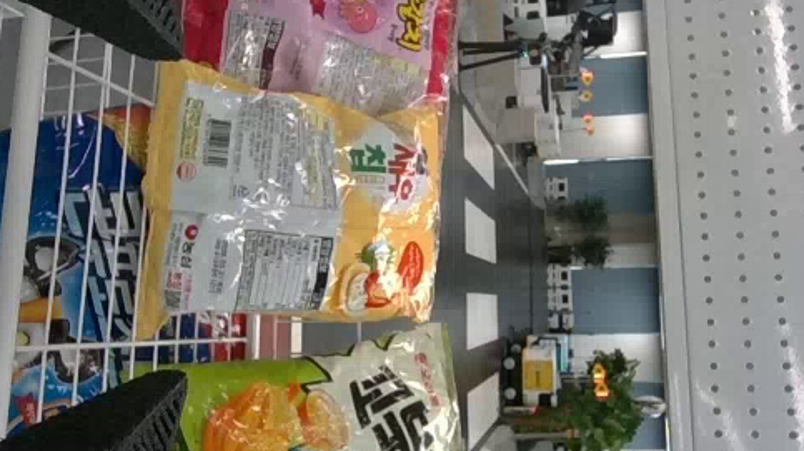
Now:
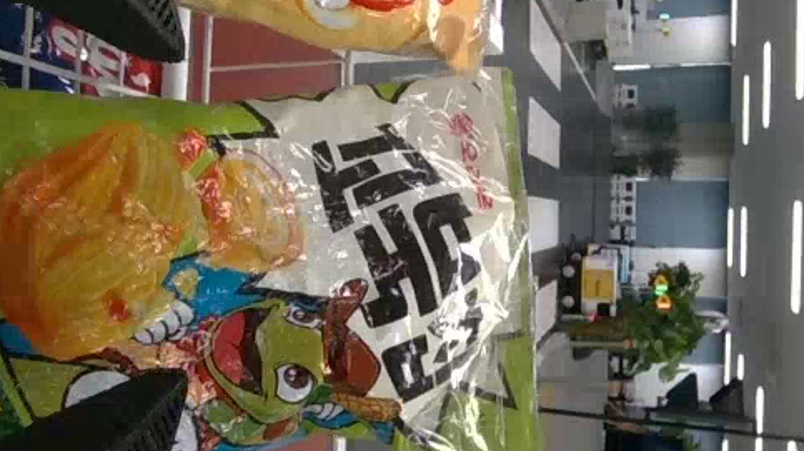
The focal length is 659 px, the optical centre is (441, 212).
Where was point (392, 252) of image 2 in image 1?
[390, 436]
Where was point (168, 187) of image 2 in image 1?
[284, 412]
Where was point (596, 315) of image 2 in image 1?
[538, 406]
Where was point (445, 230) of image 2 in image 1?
[415, 421]
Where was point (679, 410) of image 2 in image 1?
out of view
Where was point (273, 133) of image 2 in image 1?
[330, 379]
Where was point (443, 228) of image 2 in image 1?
[414, 421]
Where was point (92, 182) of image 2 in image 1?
[249, 413]
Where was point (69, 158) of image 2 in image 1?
[237, 402]
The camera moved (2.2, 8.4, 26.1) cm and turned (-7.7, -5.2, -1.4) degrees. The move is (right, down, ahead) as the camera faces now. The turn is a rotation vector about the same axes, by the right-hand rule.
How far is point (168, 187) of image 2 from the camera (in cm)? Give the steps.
In image 1: (284, 412)
Lens distortion: small
With the camera's turn undone = (284, 412) rotated by (7.7, 5.2, 1.4) degrees = (346, 313)
Parallax in x = 346 - 168 = 178 px
Pixels from centre = 346 - 441 = -95 px
Depth = (focal length * move right - pixels from centre * move ahead) / parallax = (659 * 2.2 - (-95) * 26.1) / 178 = (1449.8 - (-2479.5)) / 178 = 3929.3 / 178 = 22.1 cm
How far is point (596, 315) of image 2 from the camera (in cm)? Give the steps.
In image 1: (538, 406)
Lens distortion: small
With the camera's turn undone = (538, 406) rotated by (7.7, 5.2, 1.4) degrees = (593, 318)
Parallax in x = 593 - 596 = -3 px, too small to triangulate
Depth by eye: about 704.2 cm
